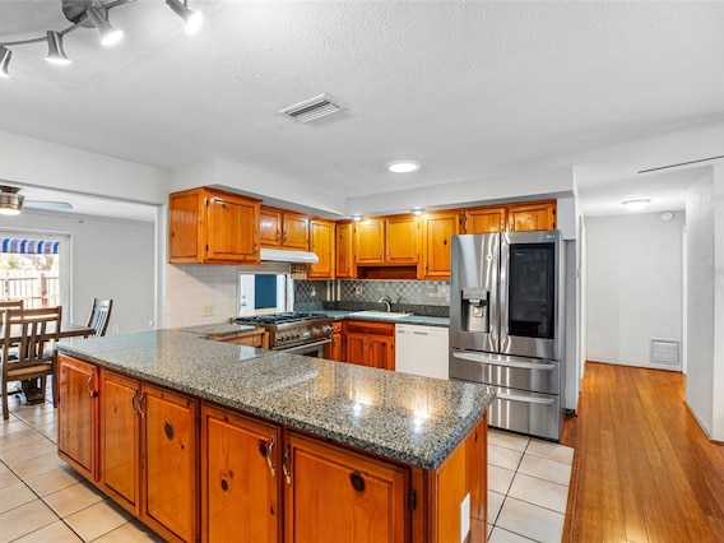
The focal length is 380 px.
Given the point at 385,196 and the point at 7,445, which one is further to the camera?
the point at 385,196

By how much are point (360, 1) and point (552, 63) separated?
38.2 inches

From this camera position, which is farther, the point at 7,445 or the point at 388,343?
the point at 388,343

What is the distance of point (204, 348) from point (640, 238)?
633 centimetres

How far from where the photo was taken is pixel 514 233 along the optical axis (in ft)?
11.3

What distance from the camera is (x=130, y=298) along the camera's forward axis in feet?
21.1

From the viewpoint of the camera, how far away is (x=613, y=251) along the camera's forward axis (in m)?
6.02

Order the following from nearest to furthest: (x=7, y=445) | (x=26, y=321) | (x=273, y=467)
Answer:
(x=273, y=467) < (x=7, y=445) < (x=26, y=321)

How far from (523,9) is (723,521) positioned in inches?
114

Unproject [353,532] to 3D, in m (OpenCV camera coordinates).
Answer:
(-0.03, 0.81, 1.16)

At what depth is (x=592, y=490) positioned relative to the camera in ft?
8.28

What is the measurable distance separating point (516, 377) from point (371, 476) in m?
2.67

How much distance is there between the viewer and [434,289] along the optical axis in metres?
4.80

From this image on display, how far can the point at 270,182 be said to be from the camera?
11.9ft

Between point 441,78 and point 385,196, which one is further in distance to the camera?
point 385,196

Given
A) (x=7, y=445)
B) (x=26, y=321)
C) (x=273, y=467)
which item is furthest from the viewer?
(x=26, y=321)

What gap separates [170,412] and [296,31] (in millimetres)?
1748

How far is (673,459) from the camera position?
2940 mm

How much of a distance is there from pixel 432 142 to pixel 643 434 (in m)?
3.12

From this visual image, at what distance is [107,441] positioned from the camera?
6.67ft

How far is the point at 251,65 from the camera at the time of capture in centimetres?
175

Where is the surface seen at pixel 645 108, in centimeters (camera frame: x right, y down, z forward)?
(166, -95, 228)

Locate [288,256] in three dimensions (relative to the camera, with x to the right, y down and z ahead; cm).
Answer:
(-83, -16, 415)
